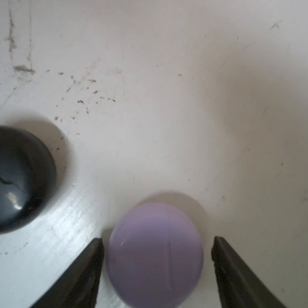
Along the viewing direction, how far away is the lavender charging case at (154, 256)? about 8.2 centimetres
